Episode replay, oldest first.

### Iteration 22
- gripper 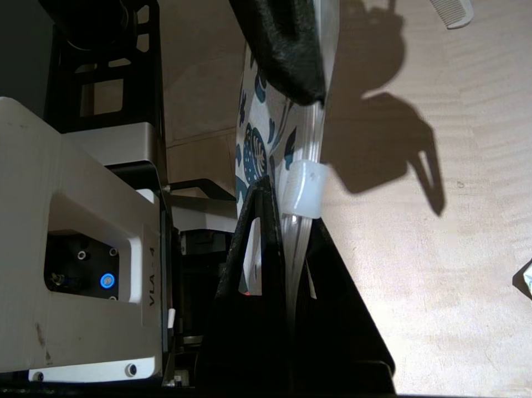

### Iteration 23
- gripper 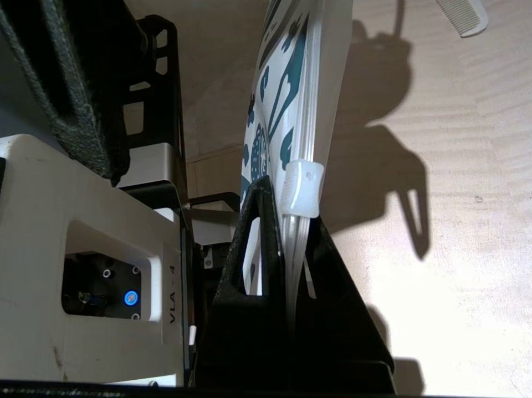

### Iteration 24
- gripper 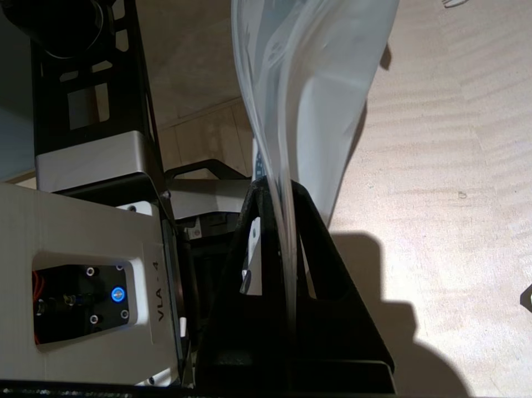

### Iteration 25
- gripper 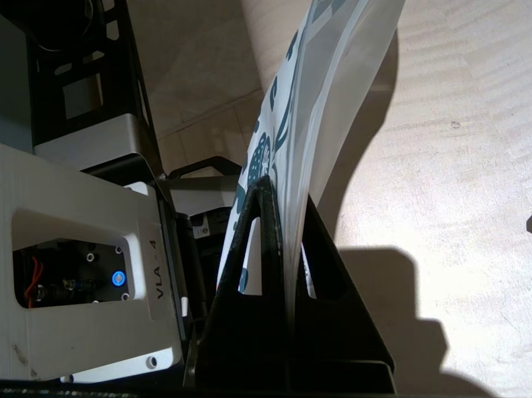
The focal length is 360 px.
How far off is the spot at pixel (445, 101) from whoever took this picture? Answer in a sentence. The depth is 22.9 centimeters.
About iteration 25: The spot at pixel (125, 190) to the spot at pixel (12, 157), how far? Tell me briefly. Estimated: 13.0 centimeters.
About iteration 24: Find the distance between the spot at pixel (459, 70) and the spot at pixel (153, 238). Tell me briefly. ~31.1 centimeters
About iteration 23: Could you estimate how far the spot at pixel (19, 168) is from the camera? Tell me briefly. 18.5 centimeters.
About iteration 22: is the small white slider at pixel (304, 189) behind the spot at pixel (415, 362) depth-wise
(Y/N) N
